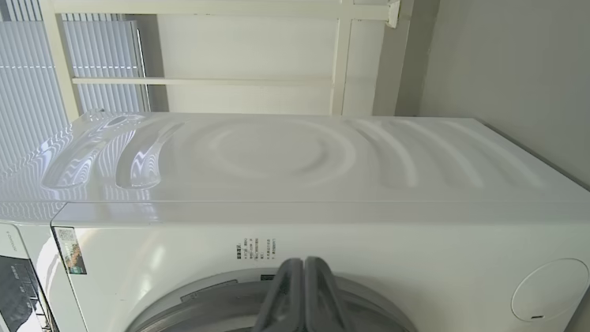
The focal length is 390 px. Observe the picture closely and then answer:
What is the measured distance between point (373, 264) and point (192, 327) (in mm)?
219

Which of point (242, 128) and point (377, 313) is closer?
point (377, 313)

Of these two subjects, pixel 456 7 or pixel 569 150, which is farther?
pixel 456 7

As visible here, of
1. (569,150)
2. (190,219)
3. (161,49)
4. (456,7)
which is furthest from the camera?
(161,49)

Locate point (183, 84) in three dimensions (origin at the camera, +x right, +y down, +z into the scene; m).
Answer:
(-0.313, -0.230, 1.113)

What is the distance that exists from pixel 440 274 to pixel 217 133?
39.4 cm

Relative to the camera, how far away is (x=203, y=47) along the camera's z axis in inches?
42.46

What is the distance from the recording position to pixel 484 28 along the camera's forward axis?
0.793 m

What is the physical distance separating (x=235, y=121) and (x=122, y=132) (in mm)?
184

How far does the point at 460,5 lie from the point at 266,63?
0.500m

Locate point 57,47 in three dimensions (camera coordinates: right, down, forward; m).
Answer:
(-0.575, -0.288, 0.947)

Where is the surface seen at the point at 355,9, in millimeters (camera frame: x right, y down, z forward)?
(154, -393, 1007)

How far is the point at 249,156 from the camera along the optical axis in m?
0.552

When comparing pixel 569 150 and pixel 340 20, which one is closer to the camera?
pixel 569 150

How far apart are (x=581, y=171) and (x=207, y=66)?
2.962 ft

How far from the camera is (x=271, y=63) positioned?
3.604ft

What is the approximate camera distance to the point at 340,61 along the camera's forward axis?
105.2cm

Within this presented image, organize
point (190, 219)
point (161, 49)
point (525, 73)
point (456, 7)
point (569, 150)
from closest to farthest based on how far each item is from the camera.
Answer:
1. point (190, 219)
2. point (569, 150)
3. point (525, 73)
4. point (456, 7)
5. point (161, 49)

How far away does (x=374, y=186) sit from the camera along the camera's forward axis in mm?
483

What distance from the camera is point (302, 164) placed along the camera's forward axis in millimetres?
538

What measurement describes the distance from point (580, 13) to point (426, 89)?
0.530 m

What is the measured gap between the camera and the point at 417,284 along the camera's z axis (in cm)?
45.1

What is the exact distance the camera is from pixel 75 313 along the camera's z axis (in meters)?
0.449
